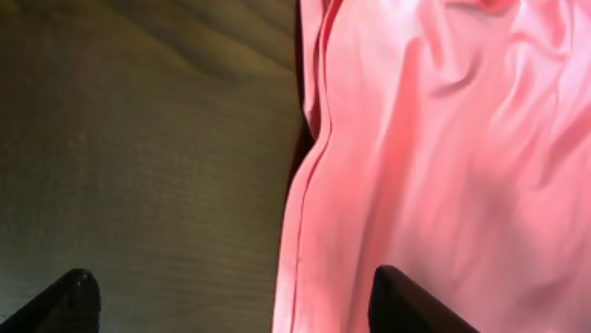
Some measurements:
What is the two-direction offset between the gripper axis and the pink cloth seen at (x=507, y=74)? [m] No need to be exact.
0.17 m right, 0.04 m down.
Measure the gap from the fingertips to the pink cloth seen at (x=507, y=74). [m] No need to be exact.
0.27 m.
